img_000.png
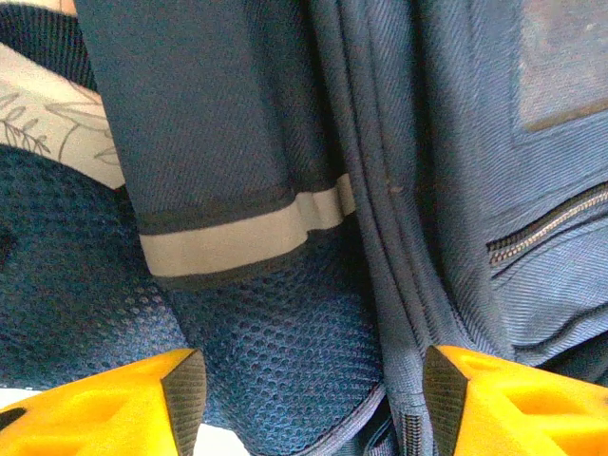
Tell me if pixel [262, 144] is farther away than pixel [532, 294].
no
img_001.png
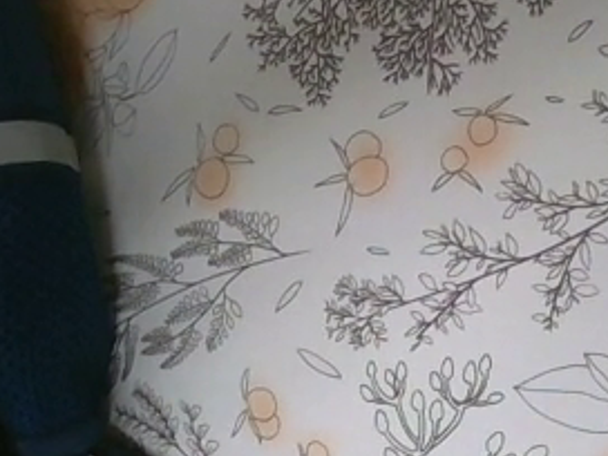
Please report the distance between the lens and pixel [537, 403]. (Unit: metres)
approx. 0.180 meters
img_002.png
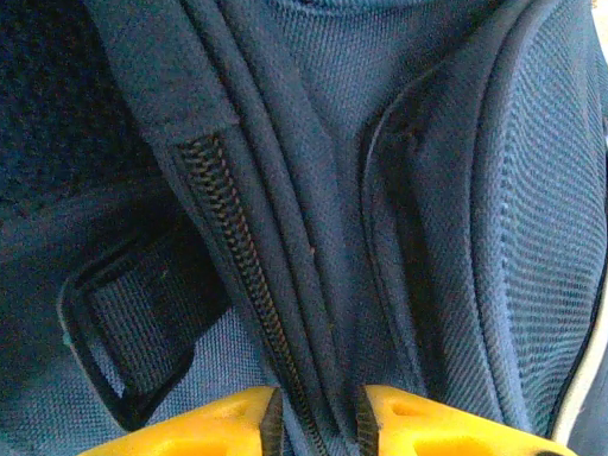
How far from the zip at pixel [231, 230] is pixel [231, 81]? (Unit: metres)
approx. 0.027 meters
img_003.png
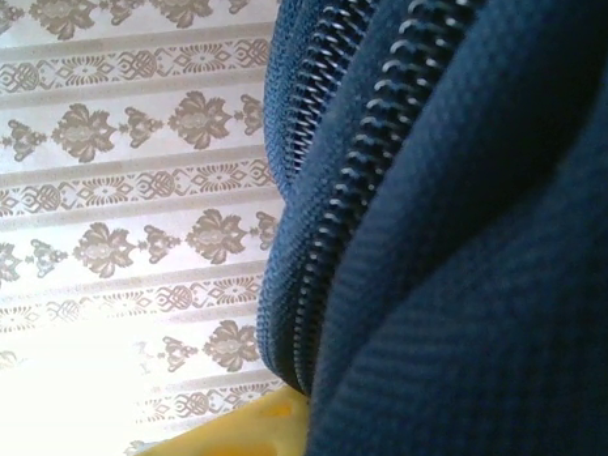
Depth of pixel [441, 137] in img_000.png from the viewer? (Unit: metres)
approx. 0.106 meters
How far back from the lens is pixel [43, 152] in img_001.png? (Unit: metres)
approx. 0.229 meters
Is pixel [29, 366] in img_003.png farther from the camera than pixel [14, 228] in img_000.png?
yes
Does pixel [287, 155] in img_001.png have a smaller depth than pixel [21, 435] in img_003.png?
yes
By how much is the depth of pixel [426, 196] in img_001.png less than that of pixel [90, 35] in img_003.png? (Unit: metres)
0.393 meters
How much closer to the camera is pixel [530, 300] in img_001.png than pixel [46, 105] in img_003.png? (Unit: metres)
0.419 meters
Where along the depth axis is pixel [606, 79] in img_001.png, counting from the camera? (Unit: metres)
approx. 0.172 meters
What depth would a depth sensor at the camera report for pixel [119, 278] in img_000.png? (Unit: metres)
approx. 0.105 meters
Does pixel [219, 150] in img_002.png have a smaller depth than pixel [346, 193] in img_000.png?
yes
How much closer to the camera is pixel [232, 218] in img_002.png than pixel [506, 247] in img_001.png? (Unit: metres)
0.099 meters
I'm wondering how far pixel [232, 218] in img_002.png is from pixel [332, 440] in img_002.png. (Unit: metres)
approx. 0.053 meters
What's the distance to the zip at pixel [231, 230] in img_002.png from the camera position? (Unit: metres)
approx. 0.086 meters
